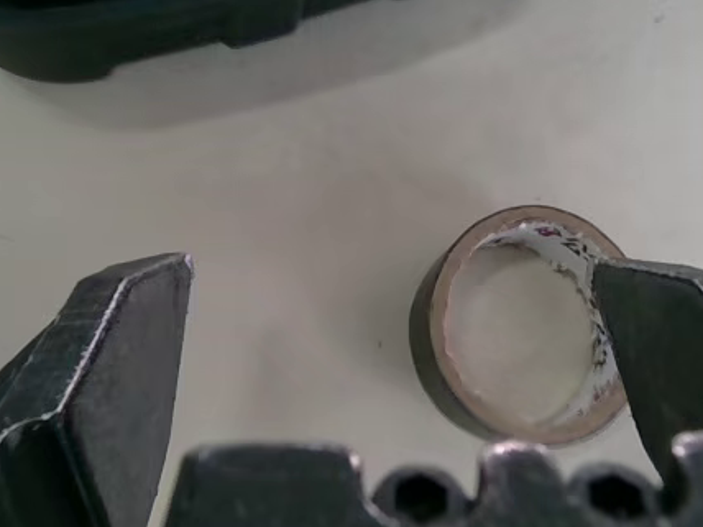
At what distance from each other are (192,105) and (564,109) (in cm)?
9.7

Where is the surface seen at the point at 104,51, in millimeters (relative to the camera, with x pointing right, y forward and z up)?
(-53, 137, 46)

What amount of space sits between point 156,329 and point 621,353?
68 mm

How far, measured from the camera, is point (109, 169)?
144 millimetres

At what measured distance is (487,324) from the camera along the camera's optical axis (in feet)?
0.505

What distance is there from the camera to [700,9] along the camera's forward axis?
18.8 centimetres

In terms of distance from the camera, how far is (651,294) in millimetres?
88

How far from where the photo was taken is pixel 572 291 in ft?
0.526

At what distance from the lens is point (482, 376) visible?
15.1 centimetres

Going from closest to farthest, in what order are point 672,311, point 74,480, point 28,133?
point 74,480 < point 672,311 < point 28,133

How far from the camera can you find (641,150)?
0.172 meters

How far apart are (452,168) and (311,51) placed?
46 millimetres

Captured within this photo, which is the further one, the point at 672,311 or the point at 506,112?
the point at 506,112

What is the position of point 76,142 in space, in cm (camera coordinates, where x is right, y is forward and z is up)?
(-6.2, 14.5, 2.8)

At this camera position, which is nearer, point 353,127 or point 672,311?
point 672,311

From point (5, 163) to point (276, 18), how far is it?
0.069 m

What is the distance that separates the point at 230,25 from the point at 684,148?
0.124 m

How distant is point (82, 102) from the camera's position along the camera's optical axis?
5.82 inches

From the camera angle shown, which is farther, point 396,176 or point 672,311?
point 396,176

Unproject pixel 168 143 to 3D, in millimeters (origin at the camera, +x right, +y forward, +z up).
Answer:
(-42, 148, 28)

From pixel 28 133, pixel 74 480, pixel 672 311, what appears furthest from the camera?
pixel 28 133

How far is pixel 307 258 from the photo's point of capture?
0.484 feet

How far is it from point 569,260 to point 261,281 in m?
0.074
